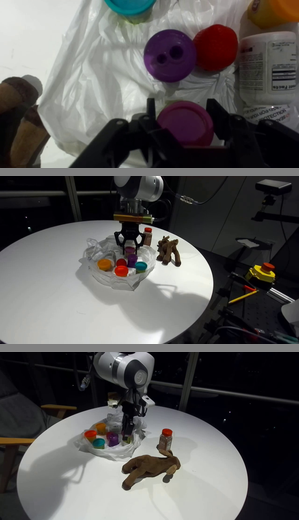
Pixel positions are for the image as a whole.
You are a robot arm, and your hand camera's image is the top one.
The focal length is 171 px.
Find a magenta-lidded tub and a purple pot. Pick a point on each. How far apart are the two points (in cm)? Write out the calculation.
Magenta-lidded tub: pixel (187, 122), depth ≈ 14.3 cm
Purple pot: pixel (169, 56), depth ≈ 14.1 cm
Gap in the image plane ≈ 5.7 cm
Depth gap = 14.3 − 14.1 = 0.2 cm
Straight-line distance = √(gap in the image plane² + depth gap²) = √(5.7² + 0.2²) = 5.7 cm
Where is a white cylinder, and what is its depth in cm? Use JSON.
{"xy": [267, 67], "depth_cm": 15.3}
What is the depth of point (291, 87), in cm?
15.2
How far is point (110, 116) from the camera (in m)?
0.174
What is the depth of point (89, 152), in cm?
8.9
